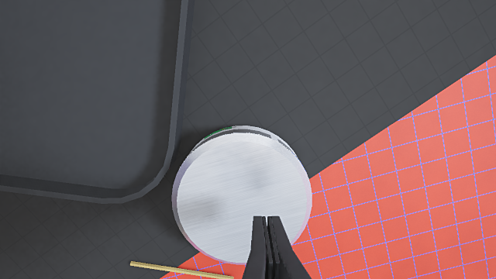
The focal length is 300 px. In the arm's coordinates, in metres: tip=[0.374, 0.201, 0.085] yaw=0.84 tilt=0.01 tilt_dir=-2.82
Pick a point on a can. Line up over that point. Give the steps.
Can: at (239, 191)
Going straight down, the gripper lands at: (262, 201)
Error right in the picture ≈ -0.014 m
Error up in the picture ≈ 0.006 m
Picture right, in the arm's axes = (cos(yaw), sin(yaw)) = (cos(0.84), sin(0.84)) = (0.667, 0.745)
Picture up, in the arm's axes = (-sin(yaw), cos(yaw)) = (-0.745, 0.667)
Move = error right · picture right + error up · picture up = -0.014 · (0.667, 0.745) + 0.006 · (-0.745, 0.667) = (-0.014, -0.006) m
Target = tip + move = (0.374, 0.201) + (-0.014, -0.006) = (0.360, 0.195) m
Length of the move = √((-0.014)² + (-0.006)²) = 0.015 m
Lined up before moving (within 0.02 m)? 0.015 < 0.02, so yes
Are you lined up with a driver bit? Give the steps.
Driver bit: at (180, 270)
Going straight down, the gripper lands at: (262, 201)
Error right in the picture ≈ -0.056 m
Error up in the picture ≈ -0.069 m
Picture right, in the arm's axes = (cos(yaw), sin(yaw)) = (cos(0.84), sin(0.84)) = (0.667, 0.745)
Picture up, in the arm's axes = (-sin(yaw), cos(yaw)) = (-0.745, 0.667)
Move = error right · picture right + error up · picture up = -0.056 · (0.667, 0.745) + (-0.069) · (-0.745, 0.667) = (0.014, -0.088) m
Target = tip + move = (0.374, 0.201) + (0.014, -0.088) = (0.388, 0.113) m
Length of the move = √(0.014² + (-0.088)²) = 0.089 m
Lined up (within 0.02 m)? 0.089 ≥ 0.02, so no
